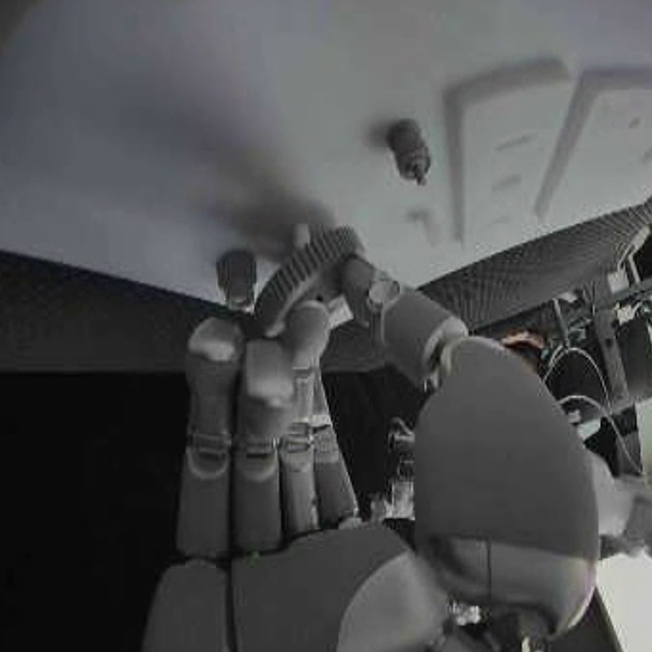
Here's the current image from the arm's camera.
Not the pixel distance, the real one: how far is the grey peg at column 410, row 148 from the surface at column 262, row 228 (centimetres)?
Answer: roughly 7.5 cm
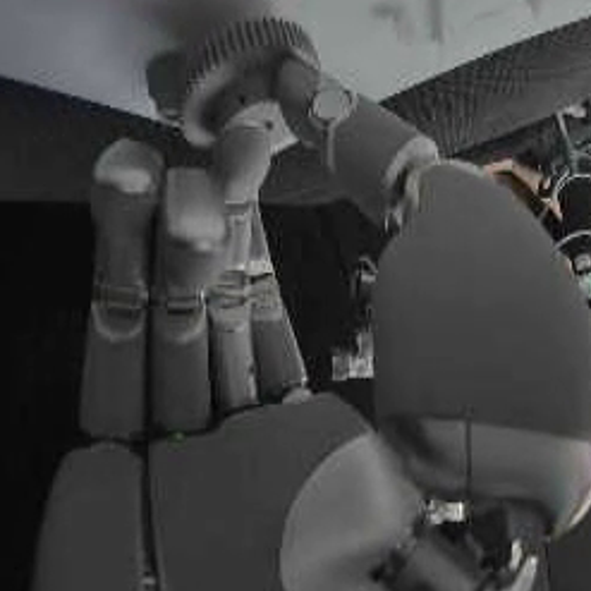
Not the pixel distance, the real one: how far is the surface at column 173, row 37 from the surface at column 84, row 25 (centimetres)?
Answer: roughly 3.7 cm
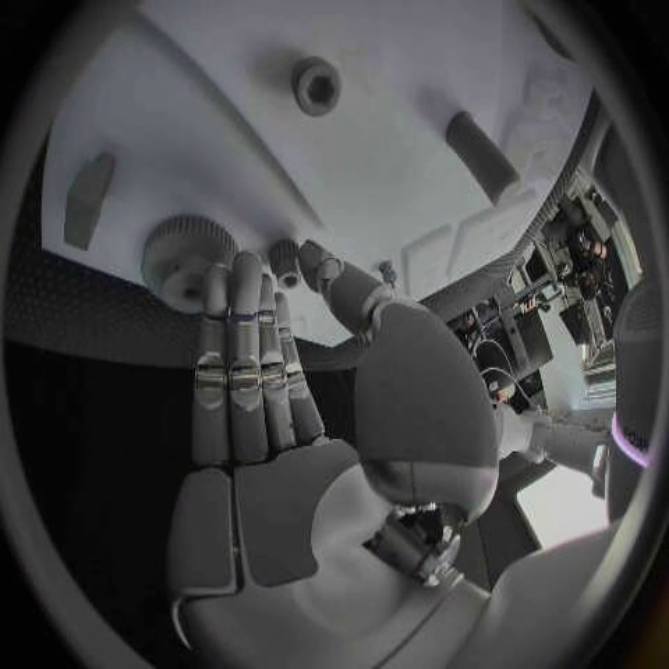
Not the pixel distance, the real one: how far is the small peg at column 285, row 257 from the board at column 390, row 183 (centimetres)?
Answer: roughly 7.5 cm
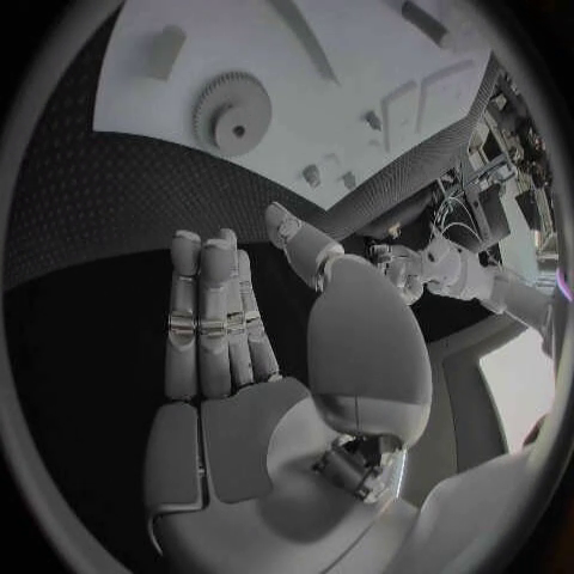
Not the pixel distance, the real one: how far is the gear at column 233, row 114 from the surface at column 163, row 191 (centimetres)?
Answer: roughly 10.2 cm
